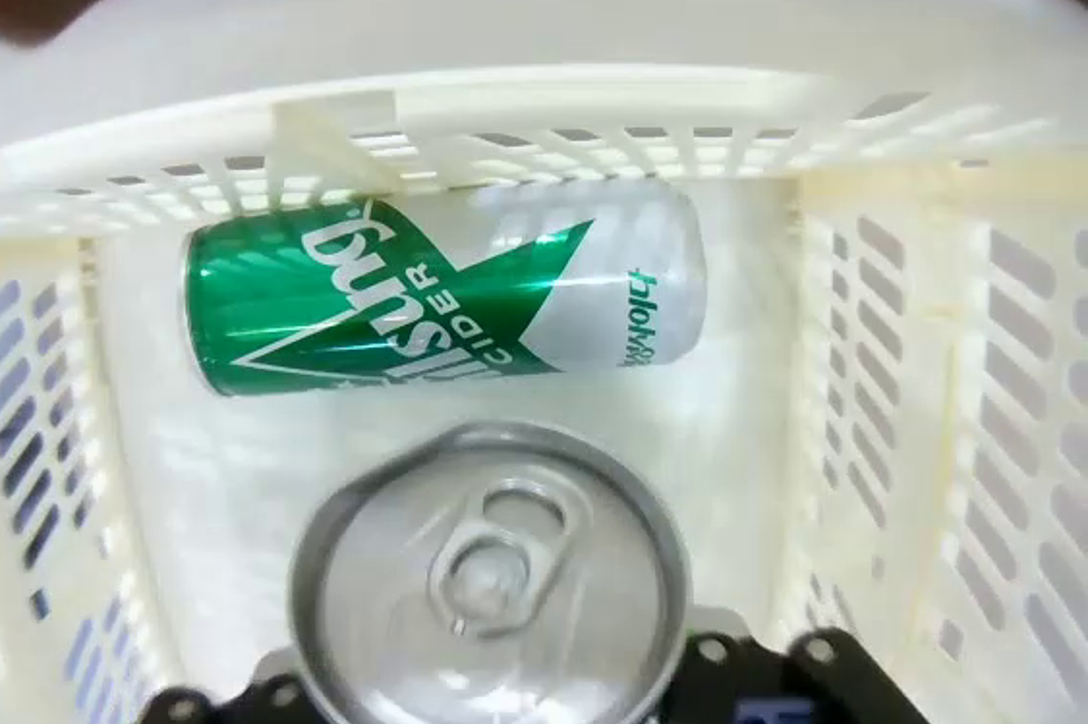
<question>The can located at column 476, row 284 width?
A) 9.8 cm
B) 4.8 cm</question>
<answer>B</answer>
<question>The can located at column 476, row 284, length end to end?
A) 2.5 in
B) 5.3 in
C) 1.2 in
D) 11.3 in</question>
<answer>B</answer>
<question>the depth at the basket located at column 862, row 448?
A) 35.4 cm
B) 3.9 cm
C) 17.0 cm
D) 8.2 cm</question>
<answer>C</answer>
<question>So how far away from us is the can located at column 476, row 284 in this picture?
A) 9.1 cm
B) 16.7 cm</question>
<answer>B</answer>
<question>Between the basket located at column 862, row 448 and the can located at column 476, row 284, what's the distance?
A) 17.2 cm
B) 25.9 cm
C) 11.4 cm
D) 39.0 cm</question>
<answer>C</answer>
